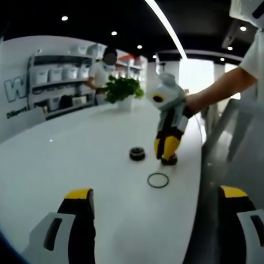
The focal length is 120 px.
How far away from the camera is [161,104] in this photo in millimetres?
267

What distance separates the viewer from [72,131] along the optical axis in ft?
1.790

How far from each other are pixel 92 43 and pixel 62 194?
11.848 ft

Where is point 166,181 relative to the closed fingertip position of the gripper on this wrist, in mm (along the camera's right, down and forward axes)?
(43, 39, 101)

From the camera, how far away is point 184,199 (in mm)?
162

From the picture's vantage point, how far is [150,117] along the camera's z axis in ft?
2.390

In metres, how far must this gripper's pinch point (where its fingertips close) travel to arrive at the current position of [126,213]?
0.087

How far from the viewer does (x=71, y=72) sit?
1.867m

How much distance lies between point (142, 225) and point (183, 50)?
15.917ft

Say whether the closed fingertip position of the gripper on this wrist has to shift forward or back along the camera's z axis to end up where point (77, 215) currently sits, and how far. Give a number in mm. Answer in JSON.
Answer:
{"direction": "back", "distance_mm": 49}

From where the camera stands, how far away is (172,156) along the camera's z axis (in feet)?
0.858

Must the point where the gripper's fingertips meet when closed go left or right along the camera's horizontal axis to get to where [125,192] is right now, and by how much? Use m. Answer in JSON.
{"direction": "left", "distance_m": 0.041}

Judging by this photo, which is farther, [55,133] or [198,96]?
[55,133]

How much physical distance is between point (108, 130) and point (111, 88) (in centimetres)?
49.7

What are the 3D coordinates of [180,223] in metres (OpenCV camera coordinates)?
(0.063, 0.135, 0.122)

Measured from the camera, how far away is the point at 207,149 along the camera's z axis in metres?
0.306

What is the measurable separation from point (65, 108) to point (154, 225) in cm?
242.3

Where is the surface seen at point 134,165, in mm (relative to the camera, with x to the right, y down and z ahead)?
(6, 80, 275)

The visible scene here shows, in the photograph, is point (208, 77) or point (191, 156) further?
point (208, 77)

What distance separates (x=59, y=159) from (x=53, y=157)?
3.7cm

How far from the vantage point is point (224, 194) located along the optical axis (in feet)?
0.210

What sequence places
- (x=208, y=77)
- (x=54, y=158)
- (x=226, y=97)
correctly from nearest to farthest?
(x=226, y=97)
(x=54, y=158)
(x=208, y=77)

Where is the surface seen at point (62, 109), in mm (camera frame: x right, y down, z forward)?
(-1357, -426, 1963)

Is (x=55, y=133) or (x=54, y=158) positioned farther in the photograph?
(x=55, y=133)

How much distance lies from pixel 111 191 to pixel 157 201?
0.284ft

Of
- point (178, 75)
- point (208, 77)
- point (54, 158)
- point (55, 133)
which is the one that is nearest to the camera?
point (54, 158)

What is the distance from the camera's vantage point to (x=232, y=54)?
2.354m
